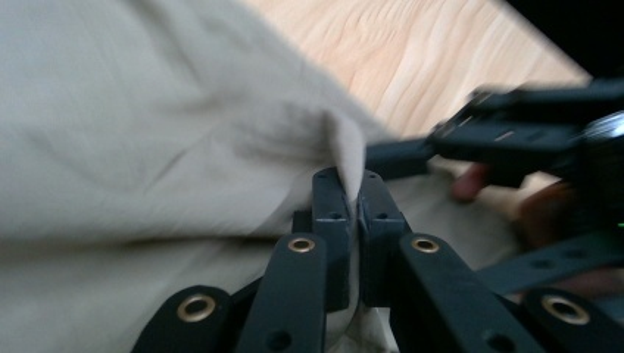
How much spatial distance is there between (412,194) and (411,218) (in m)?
0.014

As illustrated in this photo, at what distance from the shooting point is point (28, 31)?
133mm

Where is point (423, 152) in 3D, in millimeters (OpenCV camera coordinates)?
(45, -10, 129)

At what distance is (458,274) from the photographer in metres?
0.061

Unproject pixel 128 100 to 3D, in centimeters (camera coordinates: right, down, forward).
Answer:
(-7.7, -3.2, 13.3)

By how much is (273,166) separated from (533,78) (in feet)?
0.838

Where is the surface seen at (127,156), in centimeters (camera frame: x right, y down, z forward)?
(-6.9, -0.8, 11.8)

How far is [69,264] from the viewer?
0.095m

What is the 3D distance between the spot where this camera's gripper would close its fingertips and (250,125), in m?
0.062

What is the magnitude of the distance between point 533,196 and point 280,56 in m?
0.159

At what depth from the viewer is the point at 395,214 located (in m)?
0.081

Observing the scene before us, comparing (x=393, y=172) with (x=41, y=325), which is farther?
(x=393, y=172)

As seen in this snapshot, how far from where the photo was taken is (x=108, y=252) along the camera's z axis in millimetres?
99

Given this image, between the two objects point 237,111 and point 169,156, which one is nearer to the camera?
point 169,156

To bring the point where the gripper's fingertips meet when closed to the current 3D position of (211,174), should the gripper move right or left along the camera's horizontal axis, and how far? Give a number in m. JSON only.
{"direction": "left", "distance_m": 0.051}

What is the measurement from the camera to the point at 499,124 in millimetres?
124

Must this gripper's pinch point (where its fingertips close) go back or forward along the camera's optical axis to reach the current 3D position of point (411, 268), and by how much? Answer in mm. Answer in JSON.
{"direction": "back", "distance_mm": 49}

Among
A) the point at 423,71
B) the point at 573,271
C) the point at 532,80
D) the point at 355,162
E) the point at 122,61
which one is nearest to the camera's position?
the point at 573,271

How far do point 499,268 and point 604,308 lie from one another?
2.4cm

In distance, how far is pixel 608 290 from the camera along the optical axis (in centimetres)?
8.8

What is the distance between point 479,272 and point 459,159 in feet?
0.214

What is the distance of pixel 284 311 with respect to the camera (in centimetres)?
5.3

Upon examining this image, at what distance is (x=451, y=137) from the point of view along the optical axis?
13.3 centimetres

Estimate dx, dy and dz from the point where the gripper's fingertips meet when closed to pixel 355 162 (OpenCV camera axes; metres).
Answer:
(0.006, -0.013, 0.001)

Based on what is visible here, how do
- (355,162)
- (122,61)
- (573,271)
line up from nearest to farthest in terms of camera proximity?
(573,271) → (355,162) → (122,61)

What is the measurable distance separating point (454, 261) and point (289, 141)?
10.5 cm

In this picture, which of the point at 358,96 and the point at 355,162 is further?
the point at 358,96
